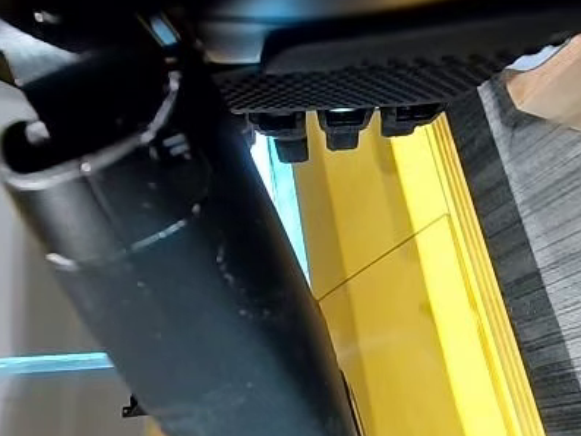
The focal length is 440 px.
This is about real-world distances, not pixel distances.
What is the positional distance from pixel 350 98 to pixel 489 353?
639 mm

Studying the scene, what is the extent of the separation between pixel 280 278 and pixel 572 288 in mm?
803

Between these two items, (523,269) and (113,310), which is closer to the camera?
(113,310)

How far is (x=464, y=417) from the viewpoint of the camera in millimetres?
630

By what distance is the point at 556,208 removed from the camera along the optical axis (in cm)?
76.7

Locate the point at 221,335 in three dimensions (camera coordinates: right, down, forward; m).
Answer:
(-0.012, 0.020, 0.074)

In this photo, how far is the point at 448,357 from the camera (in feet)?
2.215

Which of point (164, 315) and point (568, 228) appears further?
point (568, 228)

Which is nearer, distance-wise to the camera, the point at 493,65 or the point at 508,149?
the point at 493,65

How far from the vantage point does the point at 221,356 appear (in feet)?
0.248

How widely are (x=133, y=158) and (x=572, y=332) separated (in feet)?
2.737

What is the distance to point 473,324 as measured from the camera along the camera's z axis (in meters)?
0.644

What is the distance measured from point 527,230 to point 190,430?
859 mm

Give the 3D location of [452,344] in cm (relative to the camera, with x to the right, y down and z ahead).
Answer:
(25.5, 19.8, 67.0)

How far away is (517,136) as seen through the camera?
0.862m

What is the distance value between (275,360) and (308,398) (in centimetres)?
1.4

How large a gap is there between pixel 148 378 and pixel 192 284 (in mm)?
21

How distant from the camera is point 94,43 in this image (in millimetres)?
51

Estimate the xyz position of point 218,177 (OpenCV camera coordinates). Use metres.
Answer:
(-0.011, -0.006, 0.068)

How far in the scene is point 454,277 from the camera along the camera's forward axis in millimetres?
689

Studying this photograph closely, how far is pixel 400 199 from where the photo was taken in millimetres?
832
